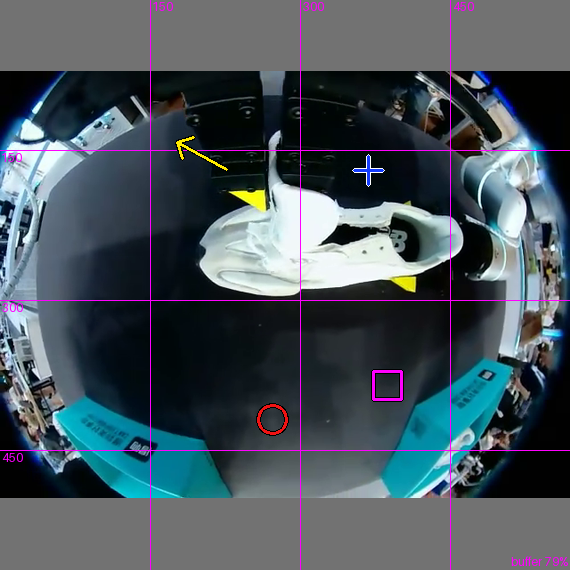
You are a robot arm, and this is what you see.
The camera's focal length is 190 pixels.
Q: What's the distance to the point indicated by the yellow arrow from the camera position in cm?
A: 23.5 cm
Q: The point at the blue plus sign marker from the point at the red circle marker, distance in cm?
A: 42.5 cm
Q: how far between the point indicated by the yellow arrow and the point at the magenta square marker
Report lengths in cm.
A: 55.6 cm
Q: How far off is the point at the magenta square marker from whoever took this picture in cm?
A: 23.3 cm
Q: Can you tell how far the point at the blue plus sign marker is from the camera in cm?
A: 24.0 cm
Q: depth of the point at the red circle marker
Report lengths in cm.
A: 22.8 cm
